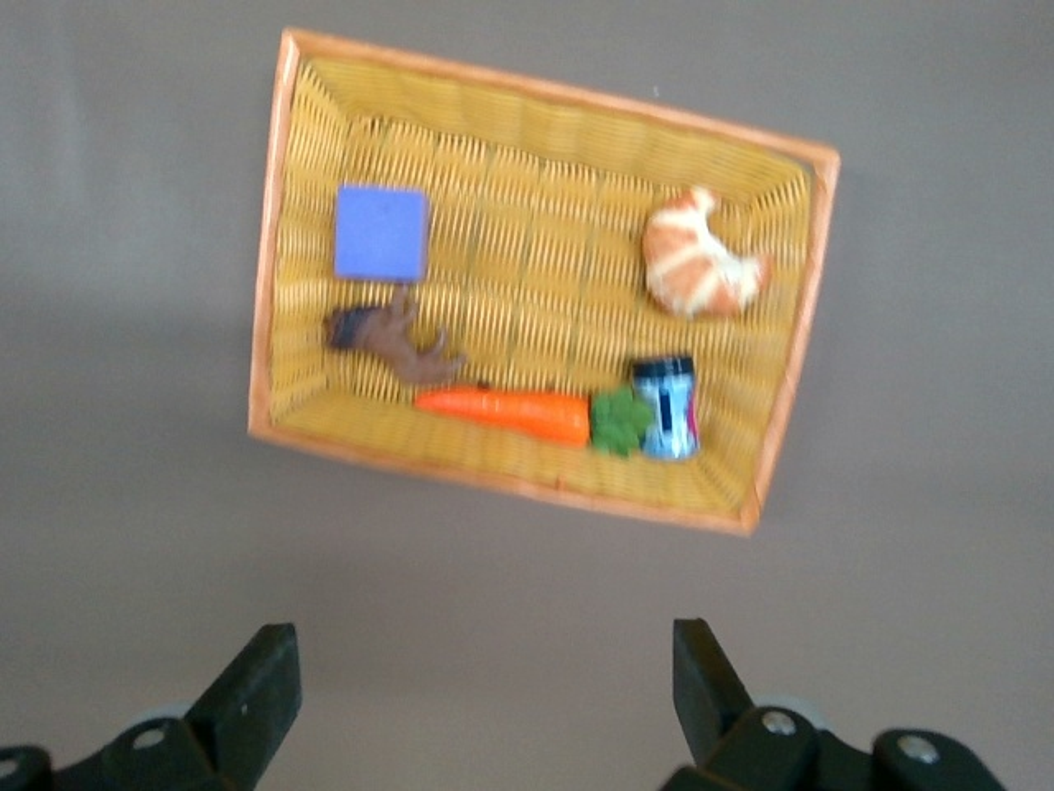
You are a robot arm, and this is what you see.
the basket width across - 40 centimetres
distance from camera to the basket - 50 centimetres
